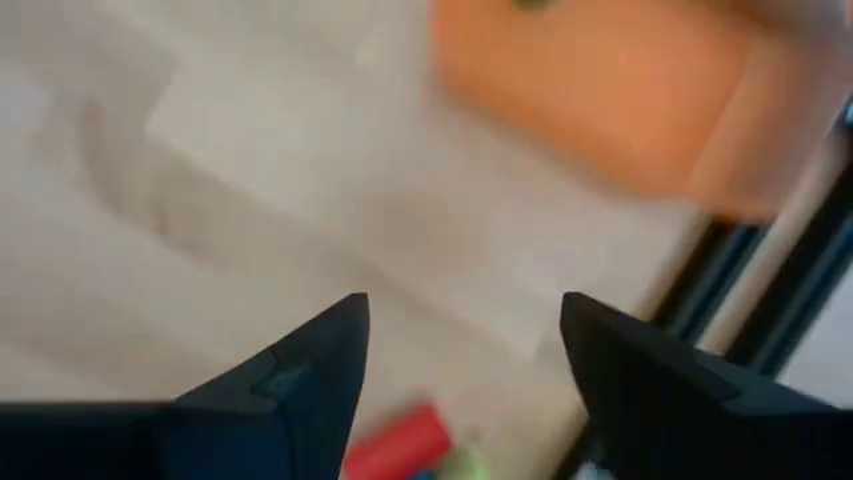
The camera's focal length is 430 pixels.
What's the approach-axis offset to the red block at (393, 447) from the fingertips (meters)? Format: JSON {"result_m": 0.084}
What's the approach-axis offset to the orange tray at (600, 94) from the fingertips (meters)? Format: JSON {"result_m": 0.159}
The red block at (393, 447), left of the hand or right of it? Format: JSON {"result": "left"}
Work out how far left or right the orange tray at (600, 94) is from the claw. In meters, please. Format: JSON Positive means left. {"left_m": -0.087}
